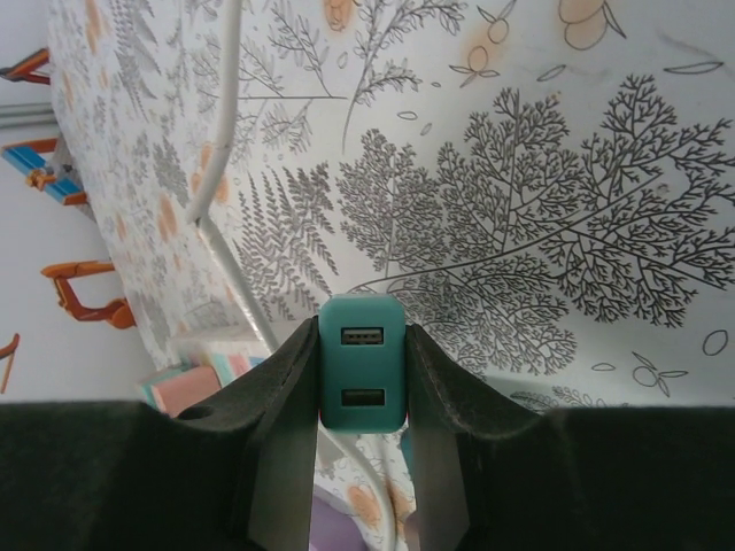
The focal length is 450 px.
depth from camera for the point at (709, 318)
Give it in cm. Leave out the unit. 10.2
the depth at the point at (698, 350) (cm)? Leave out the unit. 10.6
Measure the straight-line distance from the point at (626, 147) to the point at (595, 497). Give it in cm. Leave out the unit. 9.7
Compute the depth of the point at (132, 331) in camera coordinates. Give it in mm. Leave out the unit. 893
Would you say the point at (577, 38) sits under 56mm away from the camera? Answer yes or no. no
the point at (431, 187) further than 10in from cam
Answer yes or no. no
